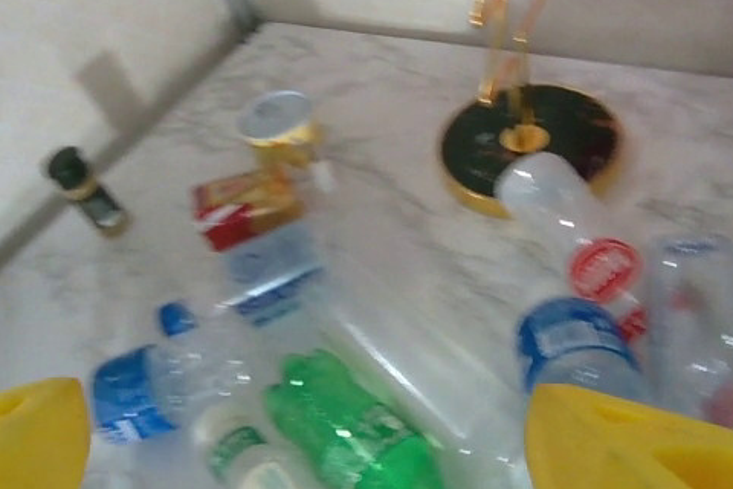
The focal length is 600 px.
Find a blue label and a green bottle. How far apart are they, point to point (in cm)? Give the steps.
Blue label: pixel (559, 327), depth ≈ 35.0 cm
Green bottle: pixel (362, 451), depth ≈ 34.2 cm
Offset in the image plane ≈ 13.5 cm
Depth offset = 35.0 - 34.2 = 0.8 cm
Straight-line distance = √(offset in the image plane² + depth offset²) = √(13.5² + 0.8²) = 13.5 cm
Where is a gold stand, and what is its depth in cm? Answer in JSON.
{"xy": [519, 118], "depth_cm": 54.8}
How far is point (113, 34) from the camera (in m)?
0.779
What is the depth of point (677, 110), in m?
0.524
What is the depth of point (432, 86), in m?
0.656
